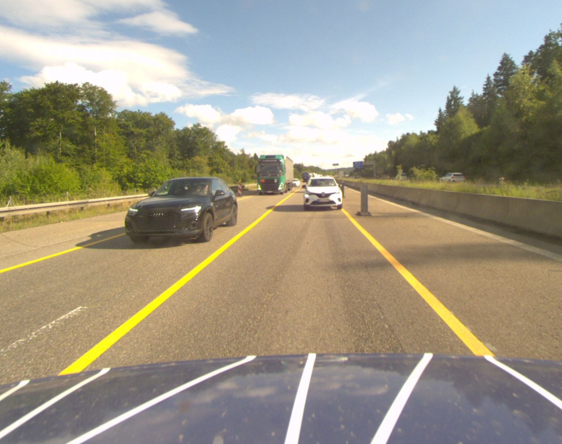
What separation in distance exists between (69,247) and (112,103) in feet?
274

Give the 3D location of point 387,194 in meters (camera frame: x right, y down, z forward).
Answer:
(8.33, -2.16, 25.72)

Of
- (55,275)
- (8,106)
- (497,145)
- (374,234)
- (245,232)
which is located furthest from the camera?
(8,106)

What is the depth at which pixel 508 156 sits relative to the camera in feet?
151

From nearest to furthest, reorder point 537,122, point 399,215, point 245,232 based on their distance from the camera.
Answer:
point 245,232, point 399,215, point 537,122

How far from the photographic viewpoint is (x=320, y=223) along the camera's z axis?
12.3 m

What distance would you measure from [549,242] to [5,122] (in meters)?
95.9

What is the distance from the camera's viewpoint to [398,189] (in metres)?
22.7

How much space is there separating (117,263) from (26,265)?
5.97 feet

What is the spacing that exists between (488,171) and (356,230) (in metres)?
54.0

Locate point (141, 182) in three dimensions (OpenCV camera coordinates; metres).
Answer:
(-15.03, -4.47, 39.11)

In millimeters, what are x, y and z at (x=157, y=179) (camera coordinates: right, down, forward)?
(-13189, -4762, 38684)

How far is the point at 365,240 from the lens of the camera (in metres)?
8.91

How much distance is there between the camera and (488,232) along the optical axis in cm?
904

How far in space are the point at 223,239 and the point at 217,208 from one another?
0.89m

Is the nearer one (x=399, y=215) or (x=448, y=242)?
(x=448, y=242)

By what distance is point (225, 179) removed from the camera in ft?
219

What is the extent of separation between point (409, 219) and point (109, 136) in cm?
8330

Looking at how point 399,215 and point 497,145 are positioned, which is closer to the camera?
point 399,215

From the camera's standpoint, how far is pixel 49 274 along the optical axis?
6.99m

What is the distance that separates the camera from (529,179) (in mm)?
40922

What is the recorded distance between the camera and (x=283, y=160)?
31.9 metres

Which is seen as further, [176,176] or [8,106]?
[8,106]
